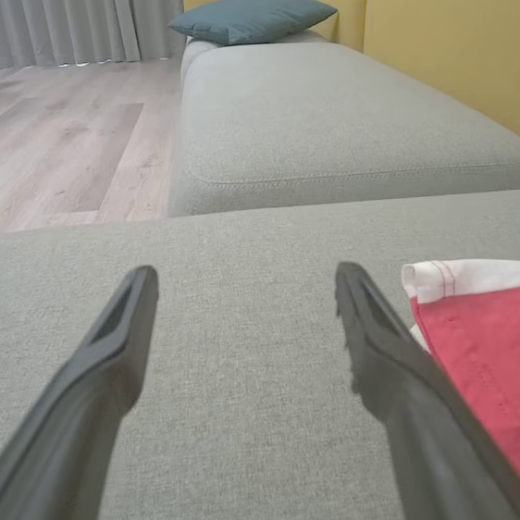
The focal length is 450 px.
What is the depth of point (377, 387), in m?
0.081
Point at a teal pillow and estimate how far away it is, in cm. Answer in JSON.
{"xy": [257, 17], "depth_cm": 158.3}
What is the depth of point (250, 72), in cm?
105.8
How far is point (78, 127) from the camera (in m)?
2.015
